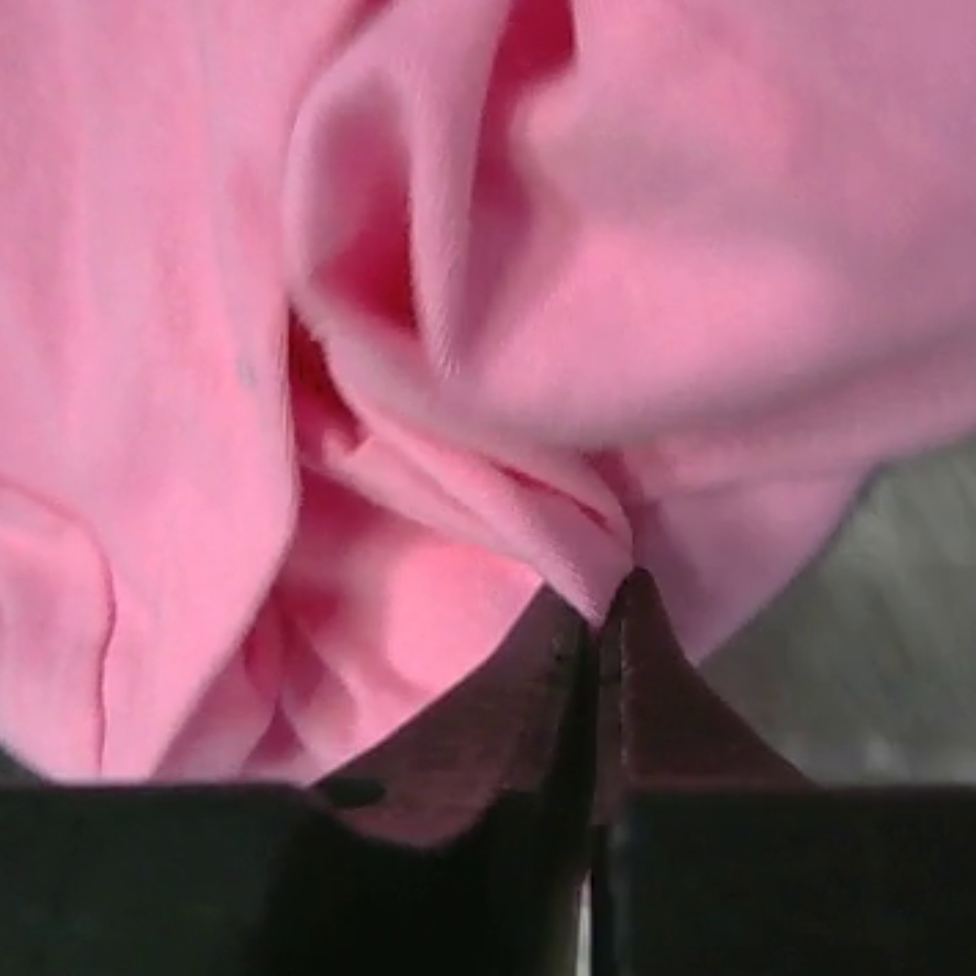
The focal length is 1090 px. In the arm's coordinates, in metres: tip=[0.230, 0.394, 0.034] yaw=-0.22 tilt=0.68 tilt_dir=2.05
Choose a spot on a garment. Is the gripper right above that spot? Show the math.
Garment: at (839, 133)
Spot straight below the gripper: (652, 548)
Gap right in the picture ≈ 0.031 m
Gap up in the picture ≈ 0.061 m
Picture right, in the arm's axes = (cos(yaw), sin(yaw)) = (cos(-0.22), sin(-0.22)) = (0.976, -0.218)
Picture up, in the arm's axes = (-sin(yaw), cos(yaw)) = (0.218, 0.976)
Move = gap right * picture right + gap up * picture up = 0.031 * (0.976, -0.218) + 0.061 * (0.218, 0.976) = (0.044, 0.053) m
New position = tip + move = (0.230, 0.394) + (0.044, 0.053) = (0.274, 0.447) m
Length of the move = sqrt(0.044^2 + 0.053^2) = 0.069 m
Lined up (within 0.02 m)? 0.069 >= 0.02, so no
